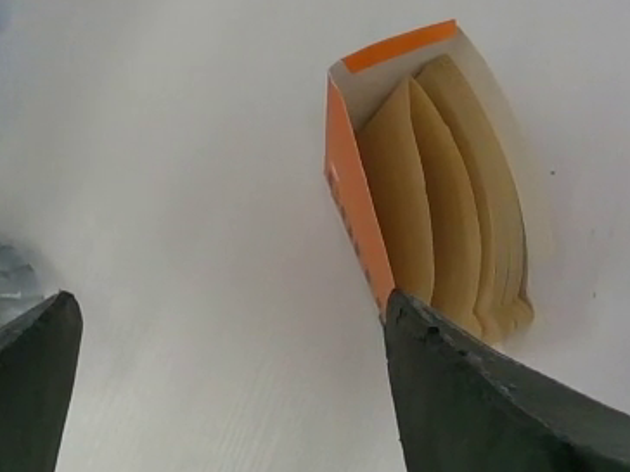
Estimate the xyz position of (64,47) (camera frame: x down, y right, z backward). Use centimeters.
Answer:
(-12.3, -16.3, -42.3)

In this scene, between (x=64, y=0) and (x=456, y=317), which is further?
(x=64, y=0)

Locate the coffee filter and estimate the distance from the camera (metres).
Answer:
[440, 197], 0.289 metres

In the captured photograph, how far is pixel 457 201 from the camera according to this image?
288 millimetres

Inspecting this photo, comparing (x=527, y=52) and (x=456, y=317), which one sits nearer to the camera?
(x=456, y=317)

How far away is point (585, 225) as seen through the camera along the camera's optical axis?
1.208 feet

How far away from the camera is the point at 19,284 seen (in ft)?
1.225

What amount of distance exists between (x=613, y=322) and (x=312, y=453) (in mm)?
167

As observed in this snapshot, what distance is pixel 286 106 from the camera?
1.310ft

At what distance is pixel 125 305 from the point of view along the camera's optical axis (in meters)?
0.383

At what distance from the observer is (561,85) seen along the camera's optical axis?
386mm

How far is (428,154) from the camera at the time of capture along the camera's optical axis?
28.4 cm

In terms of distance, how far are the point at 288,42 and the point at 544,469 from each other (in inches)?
14.30

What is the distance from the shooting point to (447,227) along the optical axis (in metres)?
0.294

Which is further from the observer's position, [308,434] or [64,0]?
[64,0]

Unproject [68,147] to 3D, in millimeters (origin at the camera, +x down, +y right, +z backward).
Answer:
(-55, -154, -408)

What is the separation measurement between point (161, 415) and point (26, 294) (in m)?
0.103

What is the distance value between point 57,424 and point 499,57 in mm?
336
